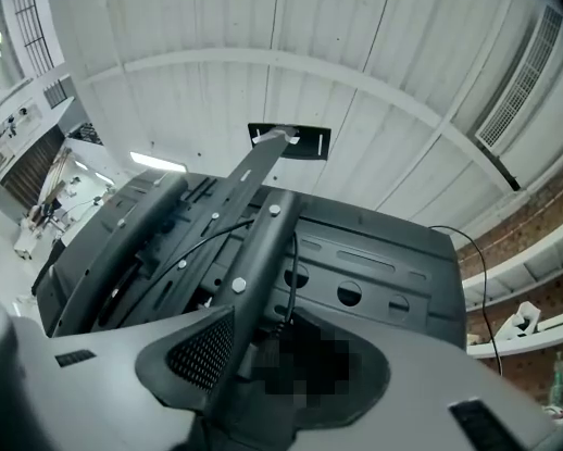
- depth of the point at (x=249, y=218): 25.3 cm
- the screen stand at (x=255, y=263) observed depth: 15.6 cm
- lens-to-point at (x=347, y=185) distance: 182.4 cm
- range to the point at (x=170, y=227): 24.4 cm
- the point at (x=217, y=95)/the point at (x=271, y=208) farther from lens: the point at (x=217, y=95)
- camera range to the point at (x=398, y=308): 17.1 cm
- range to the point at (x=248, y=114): 149.0 cm
